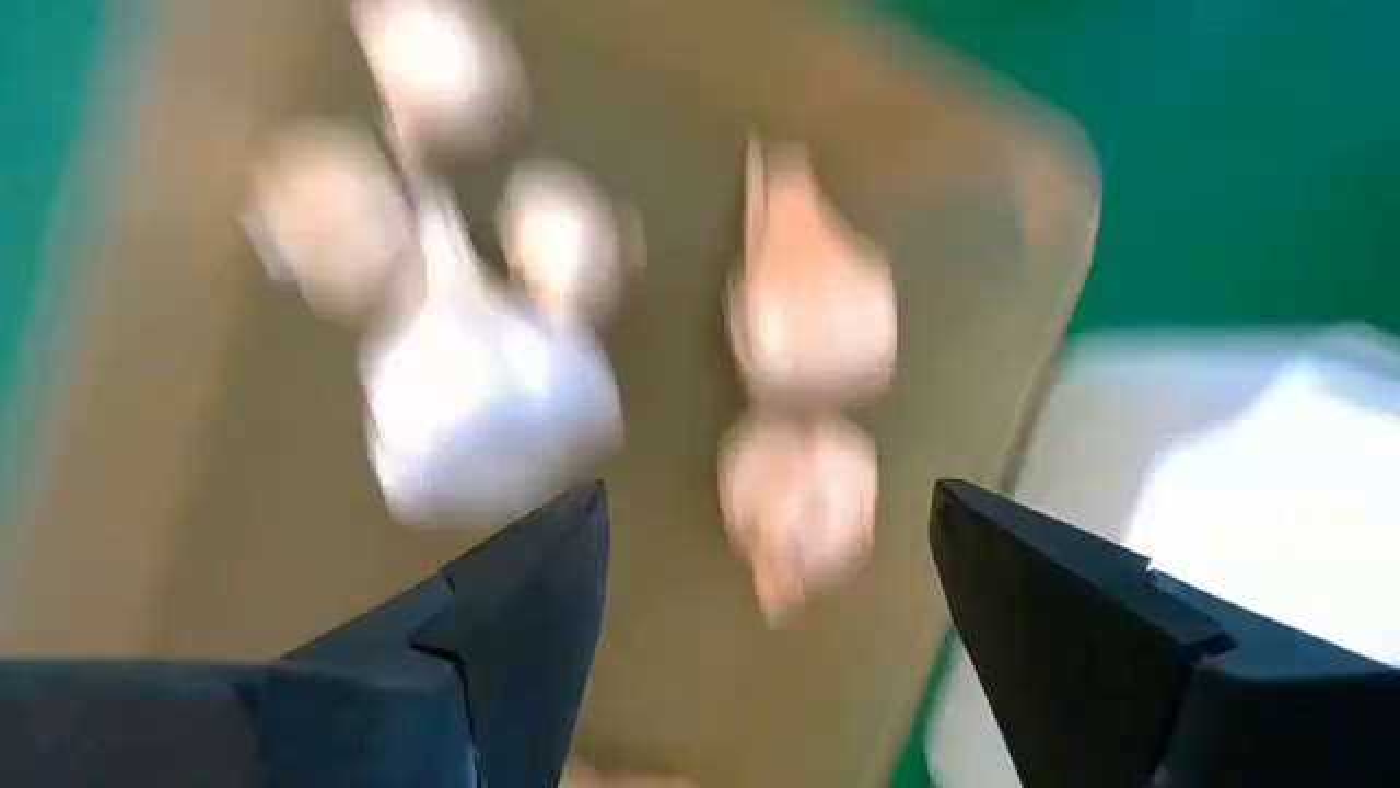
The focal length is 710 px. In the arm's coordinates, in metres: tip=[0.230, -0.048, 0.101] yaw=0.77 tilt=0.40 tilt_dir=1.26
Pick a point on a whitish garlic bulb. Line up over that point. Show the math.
Whitish garlic bulb: pixel (799, 473)
Where the gripper would land: (615, 412)
Offset right in the picture ≈ 0.039 m
Offset up in the picture ≈ -0.013 m
Picture right, in the arm's axes = (cos(yaw), sin(yaw)) = (cos(0.77), sin(0.77)) = (0.718, 0.696)
Picture up, in the arm's axes = (-sin(yaw), cos(yaw)) = (-0.696, 0.718)
Move = offset right × picture right + offset up × picture up = 0.039 × (0.718, 0.696) + (-0.013) × (-0.696, 0.718) = (0.037, 0.018) m
Target = tip + move = (0.230, -0.048) + (0.037, 0.018) = (0.267, -0.030) m
Distance to move = √(0.037² + 0.018²) = 0.041 m
Lined up to begin with (within 0.02 m)? 0.041 ≥ 0.02, so no
